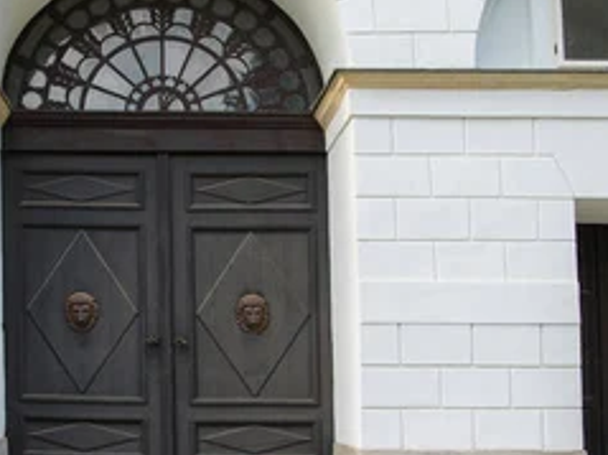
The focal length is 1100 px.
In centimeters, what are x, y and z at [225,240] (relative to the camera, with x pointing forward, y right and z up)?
(793, -57, -9)

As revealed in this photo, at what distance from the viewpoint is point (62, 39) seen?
812cm

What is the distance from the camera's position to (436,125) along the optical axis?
23.5 feet

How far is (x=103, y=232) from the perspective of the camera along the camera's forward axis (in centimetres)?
788

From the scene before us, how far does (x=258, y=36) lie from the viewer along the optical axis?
828 cm

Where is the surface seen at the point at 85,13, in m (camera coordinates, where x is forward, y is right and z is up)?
(8.15, -1.62, 1.58)

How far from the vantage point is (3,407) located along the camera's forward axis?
7.49 metres

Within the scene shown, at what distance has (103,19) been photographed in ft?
26.7

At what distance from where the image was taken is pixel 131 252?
788 centimetres

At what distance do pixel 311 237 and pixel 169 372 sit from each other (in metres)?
1.41

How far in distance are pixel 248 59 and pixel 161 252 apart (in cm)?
159

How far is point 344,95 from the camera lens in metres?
7.22

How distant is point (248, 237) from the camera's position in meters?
7.95

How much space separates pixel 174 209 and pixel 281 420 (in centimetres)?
169

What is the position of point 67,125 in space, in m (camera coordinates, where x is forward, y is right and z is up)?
(7.91, -1.71, 0.74)

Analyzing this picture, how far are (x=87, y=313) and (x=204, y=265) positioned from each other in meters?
0.91

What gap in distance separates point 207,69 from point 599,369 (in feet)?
11.7

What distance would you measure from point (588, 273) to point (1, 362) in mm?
4221
